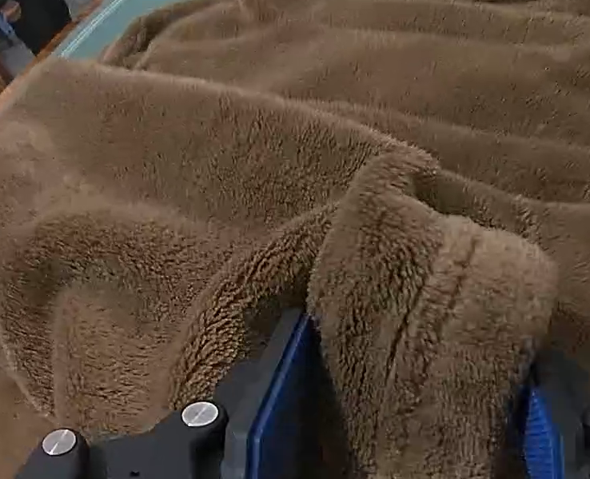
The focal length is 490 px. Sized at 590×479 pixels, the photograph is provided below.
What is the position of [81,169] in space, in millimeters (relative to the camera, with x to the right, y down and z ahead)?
(-86, -25, 181)

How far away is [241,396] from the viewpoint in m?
0.09

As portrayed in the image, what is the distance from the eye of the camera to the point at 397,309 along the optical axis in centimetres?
9.3

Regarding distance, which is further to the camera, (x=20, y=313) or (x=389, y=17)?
(x=389, y=17)

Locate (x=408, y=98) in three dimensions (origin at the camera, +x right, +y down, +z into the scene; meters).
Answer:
(0.041, -0.051, 0.170)

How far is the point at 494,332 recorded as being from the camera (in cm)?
8.5

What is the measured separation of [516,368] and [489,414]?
1.0cm

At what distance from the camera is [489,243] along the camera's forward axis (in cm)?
9.1

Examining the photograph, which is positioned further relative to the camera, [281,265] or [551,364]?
[281,265]

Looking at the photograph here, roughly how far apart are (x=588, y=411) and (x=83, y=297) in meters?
0.14

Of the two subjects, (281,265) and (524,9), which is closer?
(281,265)

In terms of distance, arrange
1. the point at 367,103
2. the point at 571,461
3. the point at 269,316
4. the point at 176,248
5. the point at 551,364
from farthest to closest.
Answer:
the point at 367,103 → the point at 176,248 → the point at 269,316 → the point at 551,364 → the point at 571,461

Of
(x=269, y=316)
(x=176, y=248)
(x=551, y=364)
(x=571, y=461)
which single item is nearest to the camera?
(x=571, y=461)

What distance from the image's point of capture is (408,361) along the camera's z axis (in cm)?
9.0

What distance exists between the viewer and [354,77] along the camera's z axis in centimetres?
18.8

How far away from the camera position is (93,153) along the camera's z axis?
18.2 cm

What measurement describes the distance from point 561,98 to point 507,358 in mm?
108

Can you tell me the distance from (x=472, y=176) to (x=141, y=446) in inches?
4.69

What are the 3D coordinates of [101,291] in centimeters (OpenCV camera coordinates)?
(-6.1, 1.7, 14.6)

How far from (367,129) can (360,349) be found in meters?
0.07

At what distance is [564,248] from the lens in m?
0.12

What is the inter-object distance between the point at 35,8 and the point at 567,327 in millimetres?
2334

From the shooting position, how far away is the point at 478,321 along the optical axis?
0.09 m
